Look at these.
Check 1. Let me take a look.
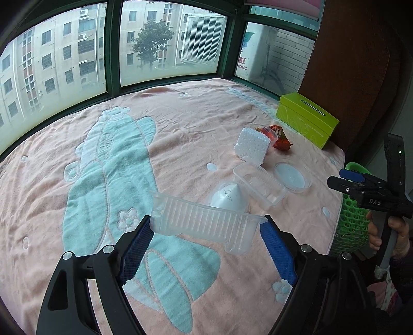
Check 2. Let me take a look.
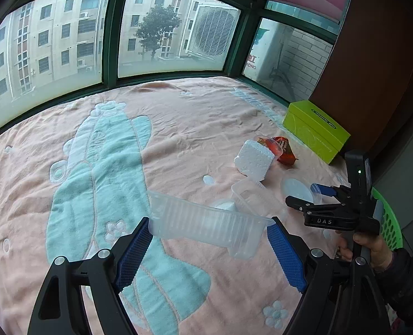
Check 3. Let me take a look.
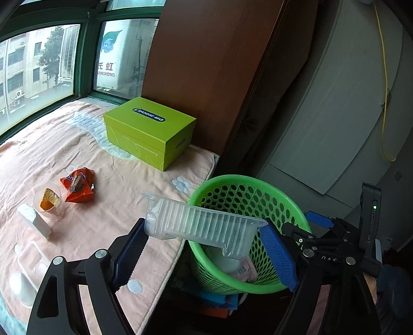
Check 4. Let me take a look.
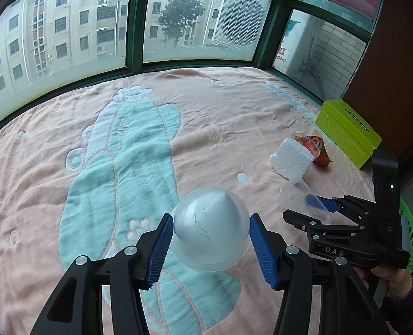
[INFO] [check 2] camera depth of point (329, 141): 395 mm
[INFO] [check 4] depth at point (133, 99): 366 mm
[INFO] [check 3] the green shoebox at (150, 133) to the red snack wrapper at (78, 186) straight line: 185 mm
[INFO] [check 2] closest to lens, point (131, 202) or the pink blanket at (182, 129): Point (131, 202)
